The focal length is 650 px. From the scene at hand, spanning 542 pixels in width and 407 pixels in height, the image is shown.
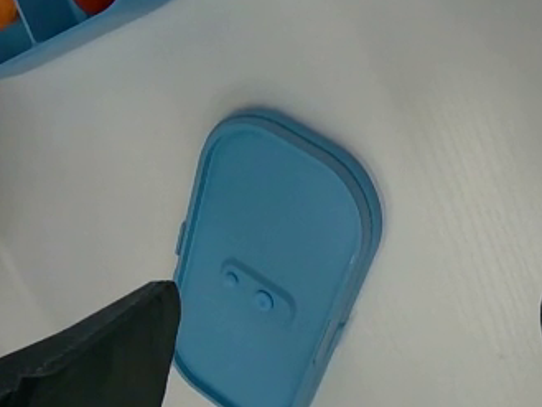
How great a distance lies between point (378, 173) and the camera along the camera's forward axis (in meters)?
0.282

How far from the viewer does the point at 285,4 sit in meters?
0.280

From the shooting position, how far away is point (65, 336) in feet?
0.367

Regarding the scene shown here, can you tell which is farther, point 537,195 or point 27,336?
point 27,336

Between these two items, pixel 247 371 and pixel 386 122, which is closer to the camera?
pixel 386 122

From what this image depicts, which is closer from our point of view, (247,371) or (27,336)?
(247,371)

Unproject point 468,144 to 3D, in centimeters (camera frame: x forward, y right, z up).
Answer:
(25.2, 8.0, 2.4)

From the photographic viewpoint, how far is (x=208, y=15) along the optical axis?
306 mm

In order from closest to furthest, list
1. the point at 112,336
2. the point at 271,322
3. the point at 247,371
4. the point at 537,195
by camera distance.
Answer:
the point at 112,336 < the point at 537,195 < the point at 271,322 < the point at 247,371

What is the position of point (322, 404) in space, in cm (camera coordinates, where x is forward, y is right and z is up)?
(35.2, 2.8, -11.0)

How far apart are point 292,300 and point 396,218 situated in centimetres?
7.6

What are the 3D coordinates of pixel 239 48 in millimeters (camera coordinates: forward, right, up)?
(303, -13, 71)

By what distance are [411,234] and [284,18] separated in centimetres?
11.0

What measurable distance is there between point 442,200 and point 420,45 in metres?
0.065

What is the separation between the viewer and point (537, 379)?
27.0 centimetres

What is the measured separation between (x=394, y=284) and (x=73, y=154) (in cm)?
21.1

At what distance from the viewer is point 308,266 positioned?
0.314 meters

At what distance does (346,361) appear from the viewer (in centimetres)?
33.0

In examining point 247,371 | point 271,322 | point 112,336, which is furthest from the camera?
point 247,371

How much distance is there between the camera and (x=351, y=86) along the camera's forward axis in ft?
0.902

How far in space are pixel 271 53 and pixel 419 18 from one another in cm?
7.4

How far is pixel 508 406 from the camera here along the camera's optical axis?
0.283 metres

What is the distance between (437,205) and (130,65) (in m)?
0.177
